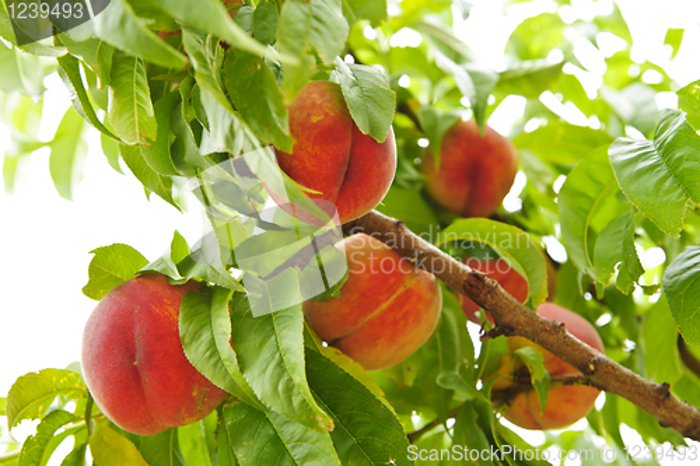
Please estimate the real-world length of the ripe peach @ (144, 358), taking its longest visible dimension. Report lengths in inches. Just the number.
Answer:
2.8
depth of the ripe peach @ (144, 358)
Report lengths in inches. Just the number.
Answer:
15.2
